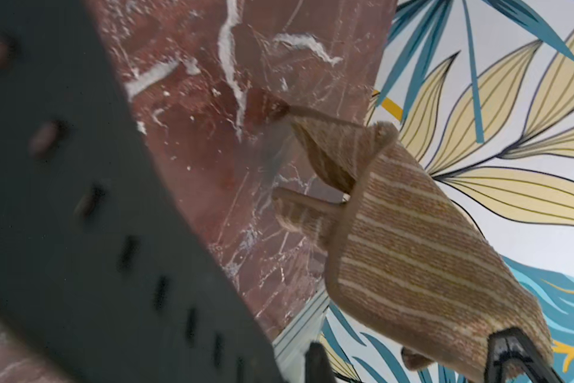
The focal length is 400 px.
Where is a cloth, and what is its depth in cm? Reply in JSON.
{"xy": [415, 274], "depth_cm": 21.5}
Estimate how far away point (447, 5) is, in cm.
52.2
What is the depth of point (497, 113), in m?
0.509
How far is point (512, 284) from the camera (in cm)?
21.6
